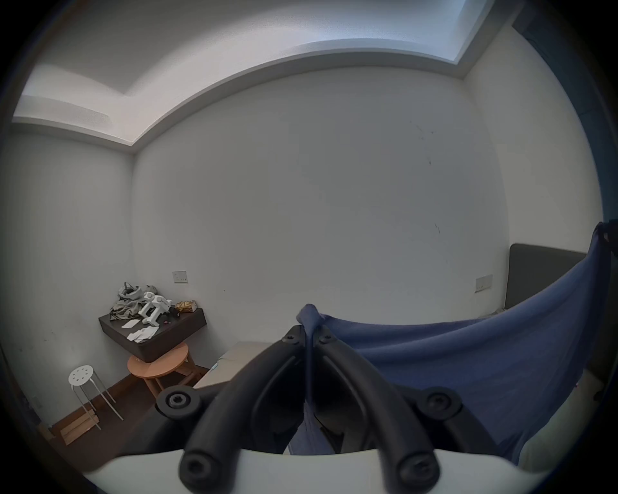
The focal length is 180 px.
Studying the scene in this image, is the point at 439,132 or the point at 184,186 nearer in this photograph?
the point at 439,132

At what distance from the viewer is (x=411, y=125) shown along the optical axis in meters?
0.840

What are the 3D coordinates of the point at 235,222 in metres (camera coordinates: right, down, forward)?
(-0.461, -0.158, 1.077)

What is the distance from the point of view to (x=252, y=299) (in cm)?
110.8

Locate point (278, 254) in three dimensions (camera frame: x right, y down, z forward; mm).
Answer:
(-176, 37, 1048)

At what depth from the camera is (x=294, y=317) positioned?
3.516 ft

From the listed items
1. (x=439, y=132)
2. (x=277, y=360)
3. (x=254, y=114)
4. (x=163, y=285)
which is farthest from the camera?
(x=163, y=285)

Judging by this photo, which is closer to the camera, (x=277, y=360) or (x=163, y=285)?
(x=277, y=360)

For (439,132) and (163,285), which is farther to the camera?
(163,285)

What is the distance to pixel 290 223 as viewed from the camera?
3.347 feet

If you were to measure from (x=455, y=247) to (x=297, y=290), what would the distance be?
0.997 metres

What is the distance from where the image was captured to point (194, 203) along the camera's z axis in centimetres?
111.9

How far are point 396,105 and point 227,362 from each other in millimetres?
1915

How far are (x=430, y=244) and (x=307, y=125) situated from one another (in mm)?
1008

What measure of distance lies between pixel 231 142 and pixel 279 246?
788 millimetres

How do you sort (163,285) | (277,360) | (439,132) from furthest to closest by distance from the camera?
(163,285), (439,132), (277,360)

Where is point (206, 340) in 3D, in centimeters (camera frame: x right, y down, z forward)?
(-84.4, 76.0, 122.7)

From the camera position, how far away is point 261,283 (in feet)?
3.561

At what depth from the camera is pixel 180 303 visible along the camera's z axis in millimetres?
1116

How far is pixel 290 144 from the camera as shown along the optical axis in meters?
0.975

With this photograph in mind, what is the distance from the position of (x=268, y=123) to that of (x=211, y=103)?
0.640m

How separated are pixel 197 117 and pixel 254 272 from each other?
1357mm

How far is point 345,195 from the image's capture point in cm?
95.4
